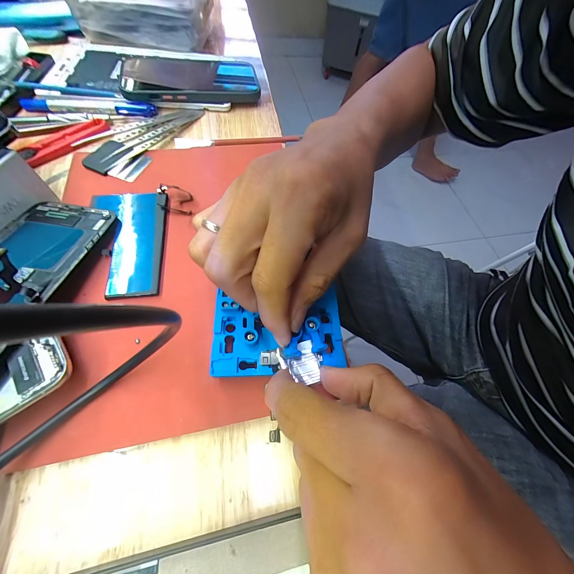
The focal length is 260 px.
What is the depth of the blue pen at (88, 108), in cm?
26.5
